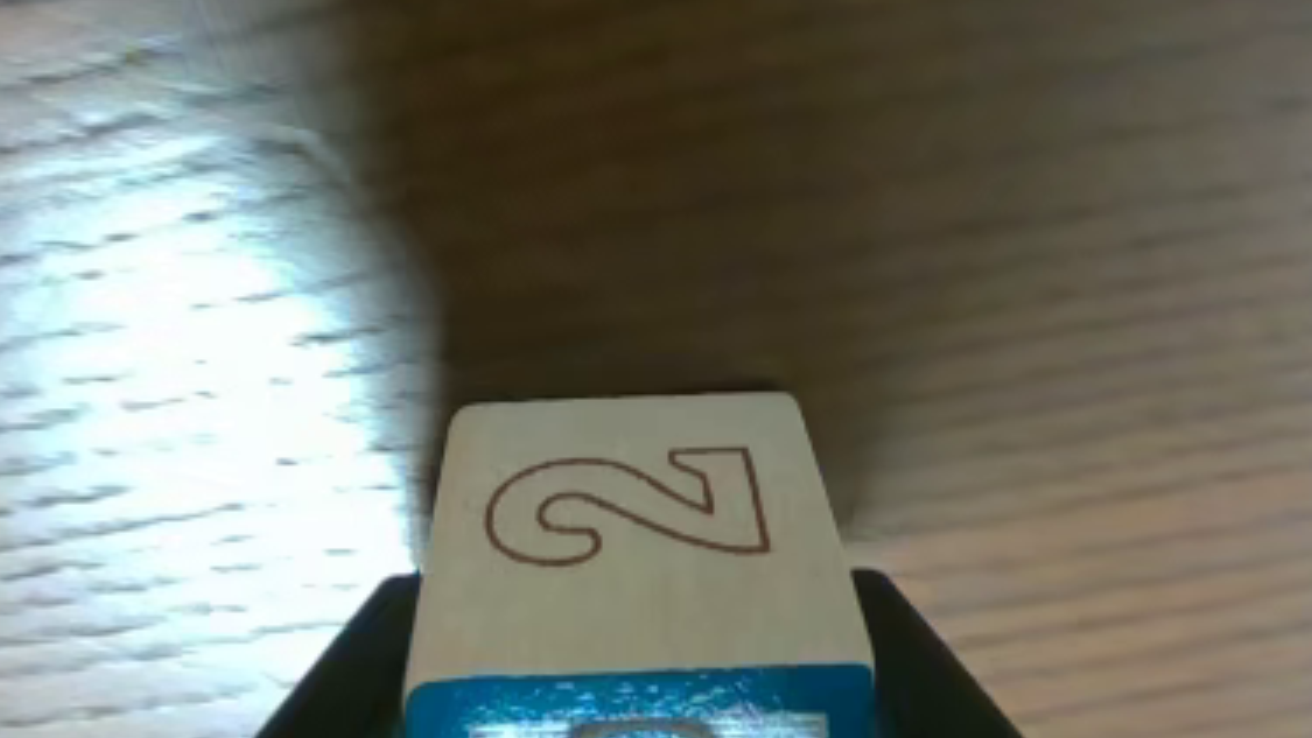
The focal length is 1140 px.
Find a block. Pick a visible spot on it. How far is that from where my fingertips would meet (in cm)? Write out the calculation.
Where the fingertips would meet: at (617, 667), depth ≈ 9.5 cm
Block: at (642, 641), depth ≈ 7.2 cm
Ahead = object depth − fingertip depth = 7.2 − 9.5 = -2.3 cm
Right of the fingertips ≈ 0.2 cm
Down from the fingertips ≈ -1.0 cm
Straight-line distance = √(ahead² + right² + down²) = √((-2.3)² + 0.2² + (-1.0)²) = 2.5 cm
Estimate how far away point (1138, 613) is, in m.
0.113
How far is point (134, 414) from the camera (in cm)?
9.5
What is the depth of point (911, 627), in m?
0.081
